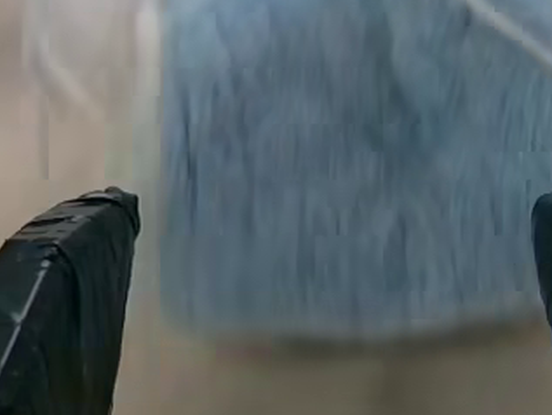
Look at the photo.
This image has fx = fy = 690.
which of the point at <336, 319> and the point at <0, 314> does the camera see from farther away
The point at <336, 319>.
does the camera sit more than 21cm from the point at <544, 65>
No.
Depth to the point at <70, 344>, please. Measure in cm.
7cm.
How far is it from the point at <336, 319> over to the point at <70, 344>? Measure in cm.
7cm.
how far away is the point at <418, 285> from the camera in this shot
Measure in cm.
13cm.
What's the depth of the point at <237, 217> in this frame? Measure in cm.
13cm.
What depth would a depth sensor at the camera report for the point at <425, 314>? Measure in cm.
13cm.
